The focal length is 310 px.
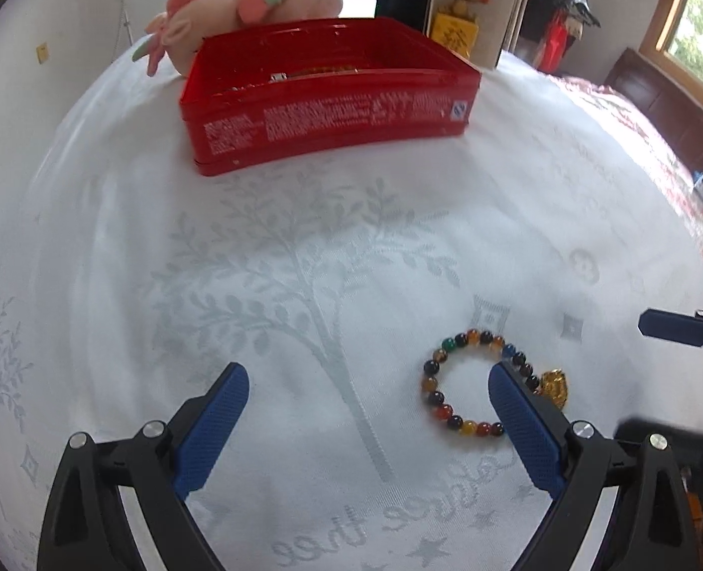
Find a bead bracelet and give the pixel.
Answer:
(473,388)

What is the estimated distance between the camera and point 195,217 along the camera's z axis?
0.197 metres

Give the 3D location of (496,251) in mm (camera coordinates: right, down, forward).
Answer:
(97, -23, 190)

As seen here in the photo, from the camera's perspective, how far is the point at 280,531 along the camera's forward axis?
0.107 m

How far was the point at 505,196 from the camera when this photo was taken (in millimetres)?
219

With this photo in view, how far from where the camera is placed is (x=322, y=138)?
22.5 centimetres

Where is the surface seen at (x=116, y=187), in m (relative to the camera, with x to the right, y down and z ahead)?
(-0.222, -0.090, 0.216)

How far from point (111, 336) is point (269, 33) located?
382 mm

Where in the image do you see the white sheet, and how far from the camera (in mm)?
(317, 265), 179 mm

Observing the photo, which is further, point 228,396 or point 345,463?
point 345,463

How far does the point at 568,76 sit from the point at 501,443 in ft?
8.632

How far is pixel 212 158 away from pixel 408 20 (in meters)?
0.338

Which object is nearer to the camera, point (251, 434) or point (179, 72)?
point (251, 434)

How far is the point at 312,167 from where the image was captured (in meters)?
0.223

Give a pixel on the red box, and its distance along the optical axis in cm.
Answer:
(327, 105), 19.9 cm

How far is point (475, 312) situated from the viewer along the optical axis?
168 millimetres

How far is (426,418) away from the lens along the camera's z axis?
0.138 meters

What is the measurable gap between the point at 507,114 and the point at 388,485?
39.0 cm

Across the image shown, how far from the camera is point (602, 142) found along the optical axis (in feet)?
1.020
